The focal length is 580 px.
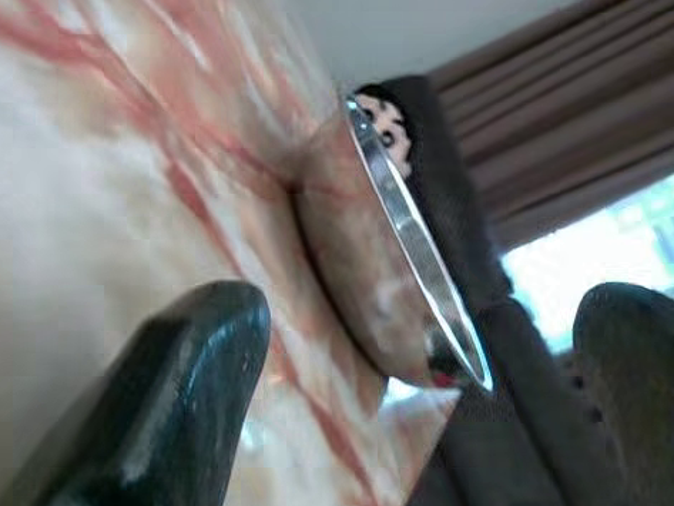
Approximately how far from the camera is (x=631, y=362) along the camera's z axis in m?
0.08

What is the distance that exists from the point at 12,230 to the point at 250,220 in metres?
0.14

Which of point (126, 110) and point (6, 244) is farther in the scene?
point (126, 110)

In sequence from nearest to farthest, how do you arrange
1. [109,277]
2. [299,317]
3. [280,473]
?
[109,277], [280,473], [299,317]

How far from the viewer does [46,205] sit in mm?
129

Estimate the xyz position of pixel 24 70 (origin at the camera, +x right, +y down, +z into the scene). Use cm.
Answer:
(-7.5, -4.4, 14.6)

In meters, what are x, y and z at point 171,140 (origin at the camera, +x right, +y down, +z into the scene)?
(-0.058, -0.040, 0.212)

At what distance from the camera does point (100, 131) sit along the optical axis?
16.8cm

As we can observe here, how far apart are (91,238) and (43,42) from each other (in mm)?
61

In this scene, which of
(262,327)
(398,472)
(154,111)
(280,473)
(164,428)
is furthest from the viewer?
(398,472)

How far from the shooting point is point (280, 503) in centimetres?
16.4

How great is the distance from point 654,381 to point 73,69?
16.6 centimetres

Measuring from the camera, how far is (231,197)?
0.797 feet

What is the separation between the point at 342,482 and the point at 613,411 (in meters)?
0.15

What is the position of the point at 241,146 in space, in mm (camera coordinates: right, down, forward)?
(-45, -51, 285)

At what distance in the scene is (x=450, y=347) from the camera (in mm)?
273

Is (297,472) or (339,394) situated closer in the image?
(297,472)

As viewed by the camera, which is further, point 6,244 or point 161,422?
point 6,244

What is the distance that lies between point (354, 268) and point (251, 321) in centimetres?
18.6

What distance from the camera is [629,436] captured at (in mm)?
84

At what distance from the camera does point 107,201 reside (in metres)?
0.15

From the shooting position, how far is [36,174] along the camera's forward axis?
0.429 ft

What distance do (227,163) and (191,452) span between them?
19.8 cm
